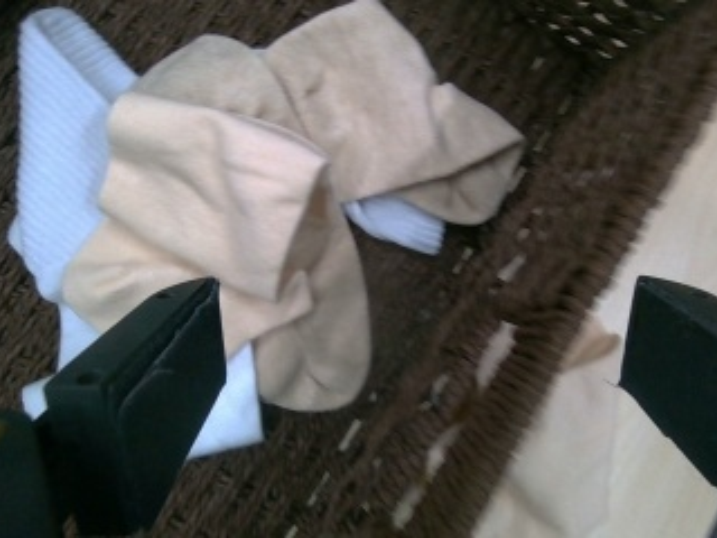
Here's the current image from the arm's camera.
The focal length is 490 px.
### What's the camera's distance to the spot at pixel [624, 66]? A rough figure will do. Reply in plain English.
Its depth is about 201 millimeters.

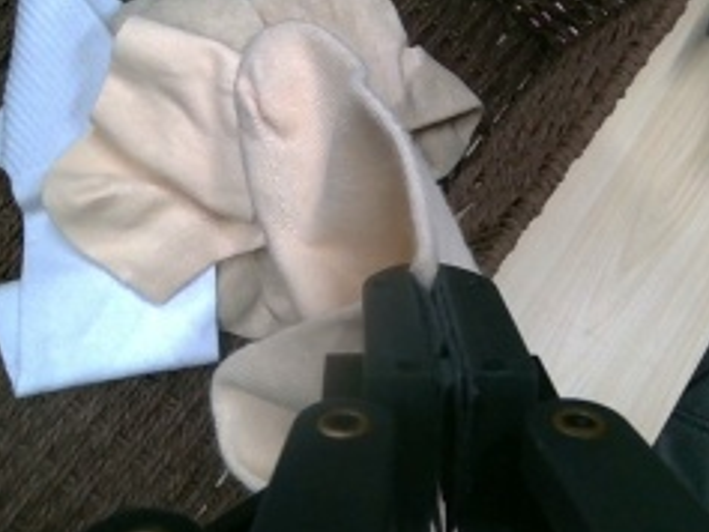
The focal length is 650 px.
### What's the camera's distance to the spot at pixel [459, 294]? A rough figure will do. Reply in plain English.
Its depth is about 101 millimeters.

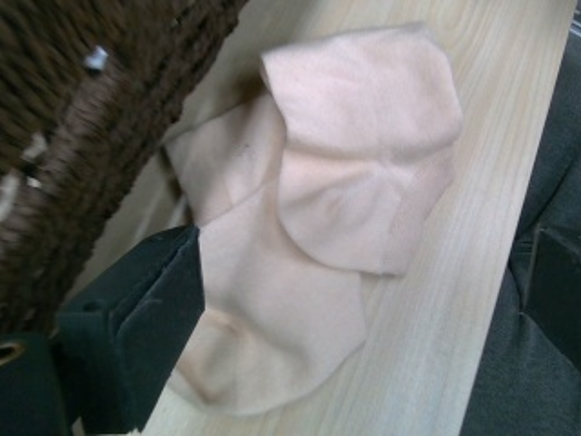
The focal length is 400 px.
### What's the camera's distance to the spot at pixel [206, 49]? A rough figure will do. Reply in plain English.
Its depth is about 172 millimeters.

